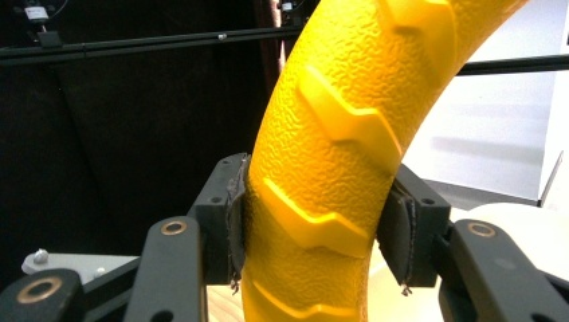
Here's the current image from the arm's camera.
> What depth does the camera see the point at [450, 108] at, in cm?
about 156.2 centimetres
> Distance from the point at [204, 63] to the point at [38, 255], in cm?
about 109.4 centimetres
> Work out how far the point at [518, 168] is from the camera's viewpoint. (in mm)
about 1421 millimetres
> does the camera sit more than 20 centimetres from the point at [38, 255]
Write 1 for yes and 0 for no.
0
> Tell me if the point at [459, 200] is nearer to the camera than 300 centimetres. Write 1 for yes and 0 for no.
1
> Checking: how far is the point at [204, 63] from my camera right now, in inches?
about 44.2 inches
